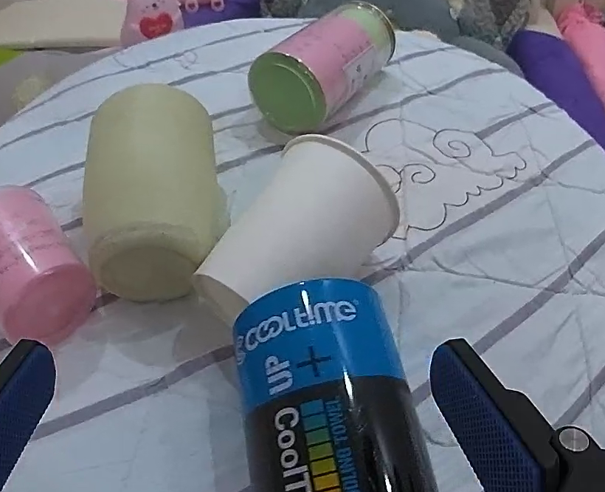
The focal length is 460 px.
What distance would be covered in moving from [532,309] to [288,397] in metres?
0.159

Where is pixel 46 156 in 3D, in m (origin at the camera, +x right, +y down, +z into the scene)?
(-0.198, -0.069, 0.310)

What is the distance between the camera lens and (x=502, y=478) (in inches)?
2.94

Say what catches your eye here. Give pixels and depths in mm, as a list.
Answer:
- round striped table (508,243): 262 mm
- white paper cup (302,221): 200 mm
- pale green cup (150,191): 203 mm
- pink-and-green jar (320,66): 294 mm
- blue-and-black can (335,436): 134 mm
- pink cup (21,258): 181 mm

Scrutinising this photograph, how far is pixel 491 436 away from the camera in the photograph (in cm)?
8.2

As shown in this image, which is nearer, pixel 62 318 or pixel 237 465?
pixel 237 465

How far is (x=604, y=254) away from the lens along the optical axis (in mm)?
256

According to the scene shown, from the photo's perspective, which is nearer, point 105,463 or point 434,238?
point 105,463

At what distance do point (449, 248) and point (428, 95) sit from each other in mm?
173

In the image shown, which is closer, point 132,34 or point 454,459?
point 454,459

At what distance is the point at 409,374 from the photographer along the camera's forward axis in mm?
208

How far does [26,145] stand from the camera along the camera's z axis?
12.55 inches

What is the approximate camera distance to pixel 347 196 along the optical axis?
0.206m

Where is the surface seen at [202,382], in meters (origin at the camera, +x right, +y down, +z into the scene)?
(-0.045, 0.064, 0.203)

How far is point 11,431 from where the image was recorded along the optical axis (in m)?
0.077

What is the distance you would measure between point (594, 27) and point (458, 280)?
108.8cm

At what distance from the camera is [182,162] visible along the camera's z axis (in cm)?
22.1

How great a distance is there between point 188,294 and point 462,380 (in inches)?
6.69
